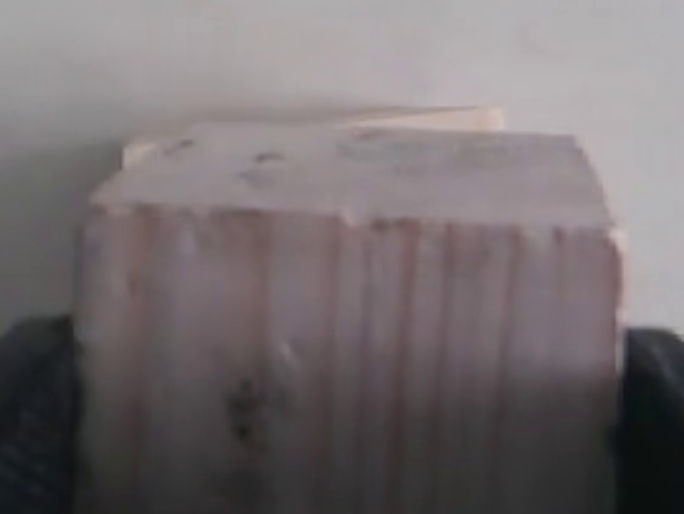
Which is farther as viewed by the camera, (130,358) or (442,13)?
(442,13)

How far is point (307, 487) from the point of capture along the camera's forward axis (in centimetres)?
8.9

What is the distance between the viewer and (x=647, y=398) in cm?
10.7

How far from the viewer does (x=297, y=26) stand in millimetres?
323

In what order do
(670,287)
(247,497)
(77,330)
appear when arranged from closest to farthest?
1. (247,497)
2. (77,330)
3. (670,287)

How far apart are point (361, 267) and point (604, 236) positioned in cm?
2.0

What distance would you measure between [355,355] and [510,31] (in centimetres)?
23.9

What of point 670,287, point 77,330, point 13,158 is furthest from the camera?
point 670,287

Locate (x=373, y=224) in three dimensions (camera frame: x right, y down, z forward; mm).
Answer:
(3, -3, 104)

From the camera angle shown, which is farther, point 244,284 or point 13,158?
point 13,158

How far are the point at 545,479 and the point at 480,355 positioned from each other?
0.012 metres

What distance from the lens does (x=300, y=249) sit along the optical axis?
0.104m

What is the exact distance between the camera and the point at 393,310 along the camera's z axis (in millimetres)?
105

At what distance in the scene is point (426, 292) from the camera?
105 mm

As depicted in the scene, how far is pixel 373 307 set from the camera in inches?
4.14

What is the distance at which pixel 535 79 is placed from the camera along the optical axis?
0.333 m

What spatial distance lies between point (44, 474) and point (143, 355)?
0.47 inches

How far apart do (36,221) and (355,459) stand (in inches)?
9.15

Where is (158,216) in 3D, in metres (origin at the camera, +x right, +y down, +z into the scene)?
(-0.015, -0.003, 0.105)

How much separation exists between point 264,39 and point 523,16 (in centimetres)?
7.0

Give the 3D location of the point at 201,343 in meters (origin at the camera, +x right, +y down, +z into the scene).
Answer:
(-0.012, 0.007, 0.107)

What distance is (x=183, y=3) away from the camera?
1.046 feet
